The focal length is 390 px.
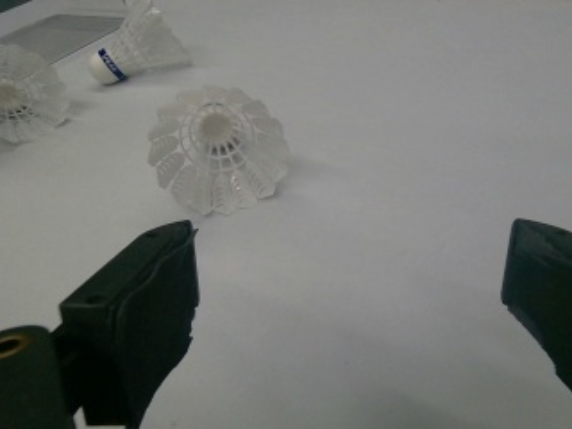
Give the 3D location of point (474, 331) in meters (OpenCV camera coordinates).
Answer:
(0.068, 0.042, 0.135)

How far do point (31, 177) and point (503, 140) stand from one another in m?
0.29

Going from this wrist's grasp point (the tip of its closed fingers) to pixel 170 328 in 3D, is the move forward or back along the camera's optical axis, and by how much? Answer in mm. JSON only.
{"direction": "back", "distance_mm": 30}

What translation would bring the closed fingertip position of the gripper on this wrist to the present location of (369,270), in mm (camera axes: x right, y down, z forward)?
(17, 17, 51)

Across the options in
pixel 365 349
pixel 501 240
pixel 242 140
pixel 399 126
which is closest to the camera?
pixel 365 349

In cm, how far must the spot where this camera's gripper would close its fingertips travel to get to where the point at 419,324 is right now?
5.5

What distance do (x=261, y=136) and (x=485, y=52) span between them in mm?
203

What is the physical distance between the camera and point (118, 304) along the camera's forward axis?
6.5 cm

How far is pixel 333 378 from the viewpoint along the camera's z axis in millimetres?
133

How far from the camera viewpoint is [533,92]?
23.4 cm

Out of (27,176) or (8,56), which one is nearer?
(27,176)

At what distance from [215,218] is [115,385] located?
0.454 feet

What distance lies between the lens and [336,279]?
0.16 metres

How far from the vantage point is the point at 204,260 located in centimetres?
18.3

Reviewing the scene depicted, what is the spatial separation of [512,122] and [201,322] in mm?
200

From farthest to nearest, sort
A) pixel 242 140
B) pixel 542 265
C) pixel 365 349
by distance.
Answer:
pixel 242 140 > pixel 365 349 > pixel 542 265

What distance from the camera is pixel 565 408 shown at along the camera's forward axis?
0.11 metres

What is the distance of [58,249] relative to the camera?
206 millimetres

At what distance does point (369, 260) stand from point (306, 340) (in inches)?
1.75

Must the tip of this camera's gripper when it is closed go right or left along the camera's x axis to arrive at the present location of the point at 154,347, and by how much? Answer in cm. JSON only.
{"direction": "left", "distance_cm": 4.2}

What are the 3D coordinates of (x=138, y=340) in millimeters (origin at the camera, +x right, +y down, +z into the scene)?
(-25, 22, 69)

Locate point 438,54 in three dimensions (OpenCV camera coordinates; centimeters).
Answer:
(11.8, -12.4, 29.1)

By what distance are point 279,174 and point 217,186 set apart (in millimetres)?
32

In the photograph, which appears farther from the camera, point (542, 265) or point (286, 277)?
point (286, 277)

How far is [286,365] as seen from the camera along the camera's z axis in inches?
5.49

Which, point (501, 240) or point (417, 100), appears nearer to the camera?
point (501, 240)

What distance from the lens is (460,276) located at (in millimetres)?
152
